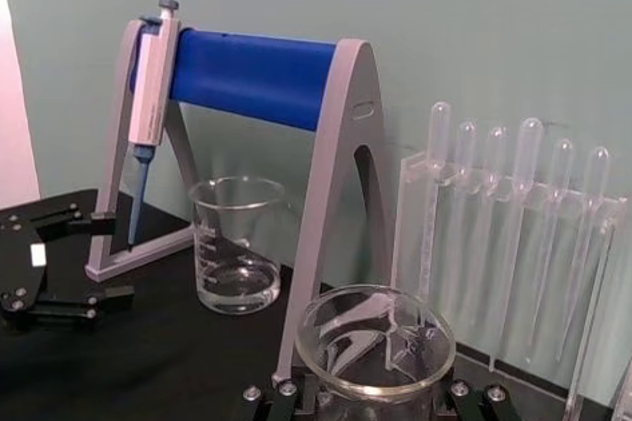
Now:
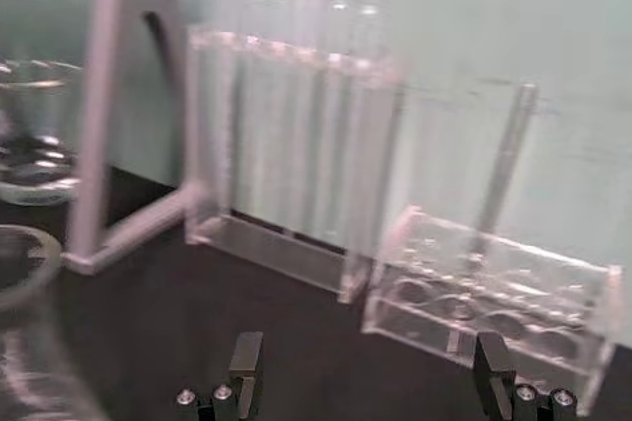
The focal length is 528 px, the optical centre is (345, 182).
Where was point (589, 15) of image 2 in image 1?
out of view
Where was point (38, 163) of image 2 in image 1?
[241, 278]
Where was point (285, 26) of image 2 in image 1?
[500, 161]
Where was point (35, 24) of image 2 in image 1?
[236, 142]
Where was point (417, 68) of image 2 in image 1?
out of view
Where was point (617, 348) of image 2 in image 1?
out of view
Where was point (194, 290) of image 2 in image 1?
out of view
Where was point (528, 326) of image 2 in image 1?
out of view
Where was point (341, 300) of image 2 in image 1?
out of view
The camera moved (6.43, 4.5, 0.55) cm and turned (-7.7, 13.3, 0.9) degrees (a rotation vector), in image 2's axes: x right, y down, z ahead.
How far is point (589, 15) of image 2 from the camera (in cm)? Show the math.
Match in image 1: out of view, so can't triangulate
Depth by eye ≈ 33.5 cm
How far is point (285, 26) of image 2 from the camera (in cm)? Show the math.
Match in image 1: (500, 161)
Lens distortion: small
Corrected for the turn = (500, 161) rotated by (7.7, -13.3, -0.9) degrees = (373, 90)
Disparity in x = 373 − 285 = 88 px
Pixels from centre = 373 − 345 = 28 px
Depth = (focal length × move right − pixels from centre × move ahead) / disparity = (528 × 6.43 − 28 × 0.55) / 88 = (3395.04 − 15.4) / 88 = 3379.64 / 88 = 38.4 cm
